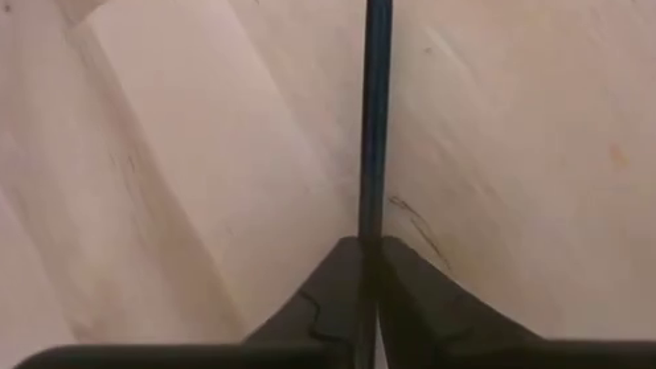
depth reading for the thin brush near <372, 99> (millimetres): 106
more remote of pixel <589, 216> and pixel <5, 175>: pixel <5, 175>
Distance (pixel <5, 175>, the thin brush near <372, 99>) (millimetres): 114
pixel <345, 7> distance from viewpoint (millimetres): 110
